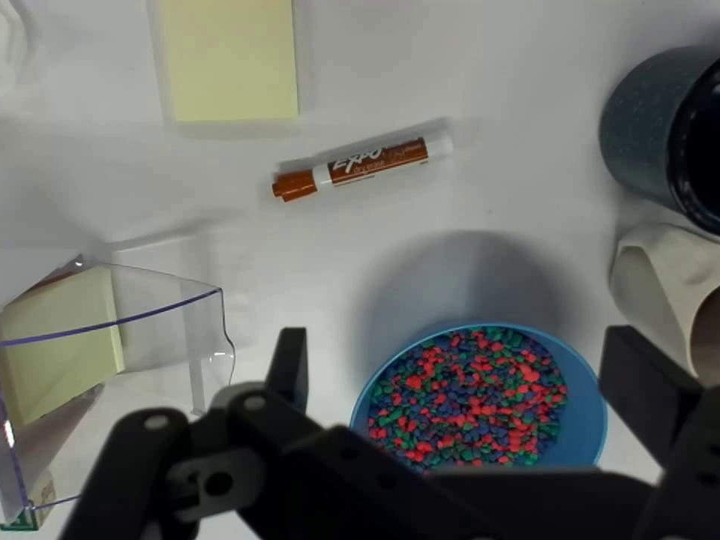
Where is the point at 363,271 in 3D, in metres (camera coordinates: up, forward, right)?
(-0.001, 0.392, 0.002)

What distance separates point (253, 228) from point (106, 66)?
5.26 inches

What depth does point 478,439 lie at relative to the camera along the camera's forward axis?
405mm

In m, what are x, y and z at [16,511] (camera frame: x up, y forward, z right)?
(-0.132, 0.298, -0.187)

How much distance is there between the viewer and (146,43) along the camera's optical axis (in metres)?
0.34

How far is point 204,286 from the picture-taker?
1.287 feet

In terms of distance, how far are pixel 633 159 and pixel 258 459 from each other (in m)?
0.30

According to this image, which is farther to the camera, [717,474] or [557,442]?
[557,442]

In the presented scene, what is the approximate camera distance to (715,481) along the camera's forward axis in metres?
0.09

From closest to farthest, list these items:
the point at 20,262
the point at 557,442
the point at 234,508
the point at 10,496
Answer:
the point at 234,508 → the point at 10,496 → the point at 20,262 → the point at 557,442

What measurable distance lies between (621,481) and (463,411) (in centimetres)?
31.4

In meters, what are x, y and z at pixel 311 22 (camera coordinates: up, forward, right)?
(0.150, 0.334, -0.029)

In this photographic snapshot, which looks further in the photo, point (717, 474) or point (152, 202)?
point (152, 202)

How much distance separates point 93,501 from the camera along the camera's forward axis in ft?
0.28

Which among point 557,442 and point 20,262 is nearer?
point 20,262

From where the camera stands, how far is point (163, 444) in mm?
100

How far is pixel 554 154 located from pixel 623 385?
24.9 cm

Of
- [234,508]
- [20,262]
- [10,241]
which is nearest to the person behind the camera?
[234,508]

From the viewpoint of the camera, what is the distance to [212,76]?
335mm

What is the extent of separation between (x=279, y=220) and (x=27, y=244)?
0.17 meters

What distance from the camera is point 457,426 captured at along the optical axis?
401 millimetres

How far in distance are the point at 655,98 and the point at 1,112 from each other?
39.0 centimetres

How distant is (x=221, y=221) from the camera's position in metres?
0.38
